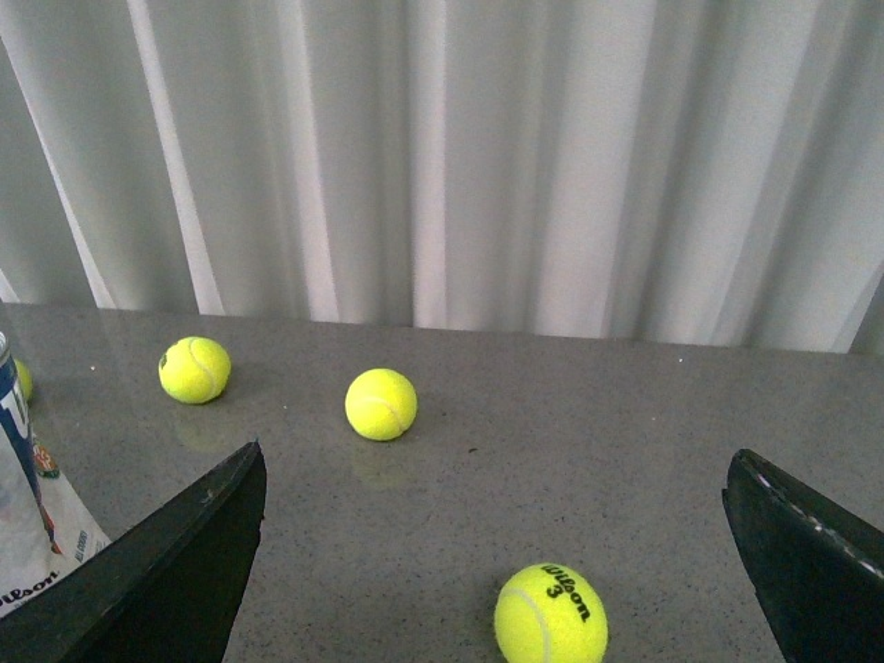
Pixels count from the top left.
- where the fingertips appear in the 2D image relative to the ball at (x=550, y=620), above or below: Above.
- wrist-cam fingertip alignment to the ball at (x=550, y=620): Right: 5.3 cm / down: 22.4 cm.
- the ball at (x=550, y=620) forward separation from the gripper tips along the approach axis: 11.2 cm.
